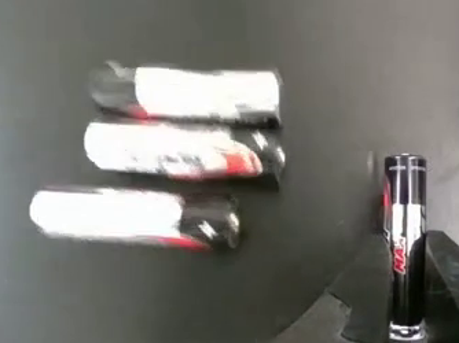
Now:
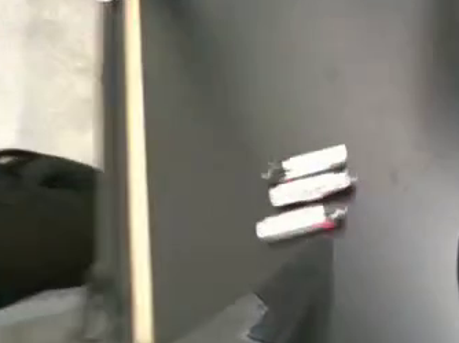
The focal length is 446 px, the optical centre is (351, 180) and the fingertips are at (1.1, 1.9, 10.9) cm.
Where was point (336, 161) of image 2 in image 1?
[252, 106]
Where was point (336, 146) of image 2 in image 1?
[255, 72]
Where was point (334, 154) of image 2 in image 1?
[250, 89]
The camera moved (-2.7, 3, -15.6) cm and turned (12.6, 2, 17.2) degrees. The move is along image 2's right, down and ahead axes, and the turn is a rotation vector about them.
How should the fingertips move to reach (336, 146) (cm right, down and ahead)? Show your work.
In image 1: (255, 72)
Lens distortion: small
With the camera's turn undone = (255, 72) rotated by (-12.6, -2, -17.2) degrees = (228, 205)
Disparity in x = 228 - 336 = -108 px
Pixels from centre = 228 - 351 = -123 px
Depth = (focal length * move right - pixels from centre * move ahead) / disparity = (446 * (-2.7) - (-123) * (-15.6)) / (-108) = (-1204.2 - 1918.8) / (-108) = -3123 / (-108) = 28.9 cm
Right of the camera = (x - centre x) * depth / focal length = (336 - 351) * 28.9 / 446 = -1.0 cm
Down from the camera = (y - centre y) * depth / focal length = (146 - 180) * 28.9 / 446 = -2.2 cm
From the fingertips = (right, down, depth) - fingertips = (-1.0, -2.2, 28.9) - (1.1, 1.9, 10.9) = (-2.1, -4.1, 18.0) cm
If I closed now, would that point be between the fingertips? no
